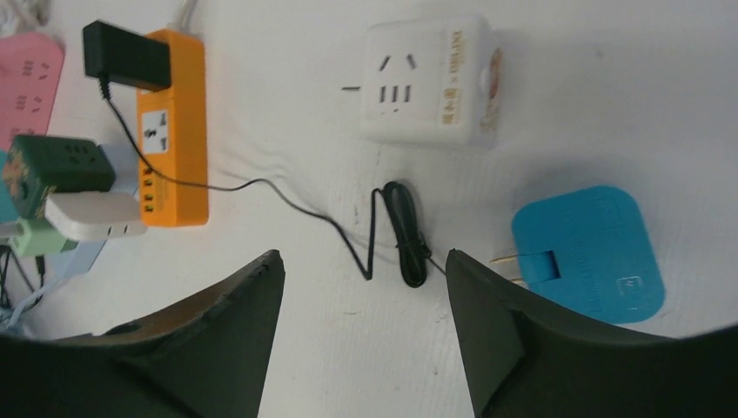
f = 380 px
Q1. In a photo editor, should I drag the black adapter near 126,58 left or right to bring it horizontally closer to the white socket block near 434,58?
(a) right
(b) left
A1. a

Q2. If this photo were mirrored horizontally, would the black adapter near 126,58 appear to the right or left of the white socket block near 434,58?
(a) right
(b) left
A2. a

